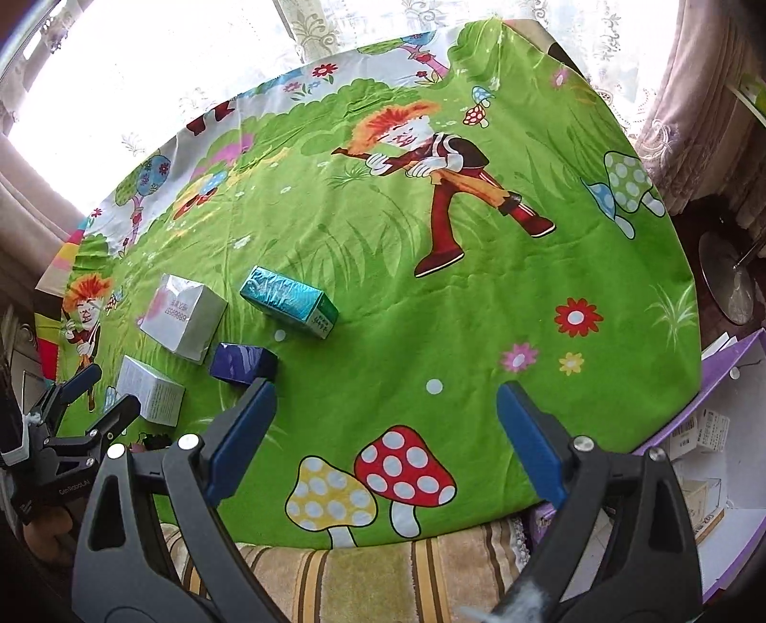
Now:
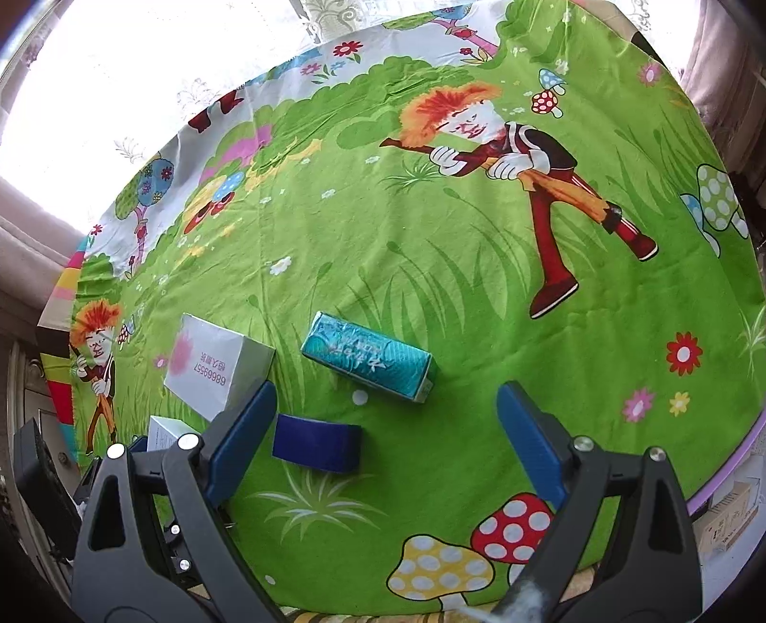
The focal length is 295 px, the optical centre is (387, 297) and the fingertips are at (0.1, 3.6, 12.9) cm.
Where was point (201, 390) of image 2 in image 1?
[167, 327]
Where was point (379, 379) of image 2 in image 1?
[285, 308]
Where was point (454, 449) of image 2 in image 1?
[343, 378]
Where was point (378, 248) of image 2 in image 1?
[312, 229]
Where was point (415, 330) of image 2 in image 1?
[326, 286]
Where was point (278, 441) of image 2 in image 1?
[214, 362]
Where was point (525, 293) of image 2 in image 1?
[413, 258]
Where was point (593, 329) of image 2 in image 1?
[473, 289]
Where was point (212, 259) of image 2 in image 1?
[193, 239]
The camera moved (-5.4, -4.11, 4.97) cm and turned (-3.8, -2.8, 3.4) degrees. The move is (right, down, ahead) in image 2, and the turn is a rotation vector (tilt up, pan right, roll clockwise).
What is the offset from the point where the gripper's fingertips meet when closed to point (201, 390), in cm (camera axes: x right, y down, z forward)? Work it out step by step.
Same point in image 1: (167, 327)
Lens distortion: too large to triangulate
Depth by eye ≈ 16.7 cm
Right of the camera ≈ -12.9 cm
Down from the camera ≈ 6.4 cm
Offset = (right, down, depth) - fingertips = (-12.9, 6.4, 16.7) - (0.1, 3.6, 12.9) = (-13.0, 2.8, 3.8) cm
Between the fingers? no
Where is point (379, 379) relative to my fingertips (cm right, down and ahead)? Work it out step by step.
Same point in image 1: (285, 308)
Lens distortion: small
With the camera's turn undone = (285, 308) rotated by (3.8, 2.8, -3.4) degrees = (301, 294)
Parallax in y = 294 - 379 = -85 px
Pixels from centre = 294 - 297 = -3 px
Depth = (focal length × move down - pixels from centre × move ahead) / parallax = (295 × (-4.11) - (-3) × 4.97) / (-85) = (-1212.45 - (-14.91)) / (-85) = -1197.54 / (-85) = 14.1 cm
Right of the camera = (x - centre x) × depth / focal length = (379 - 387) × 14.1 / 295 = -0.4 cm
Down from the camera = (y - centre y) × depth / focal length = (379 - 297) × 14.1 / 295 = 3.9 cm
Offset = (right, down, depth) - fingertips = (-0.4, 3.9, 14.1) - (0.1, 3.6, 12.9) = (-0.5, 0.3, 1.2) cm
Between the fingers? maybe
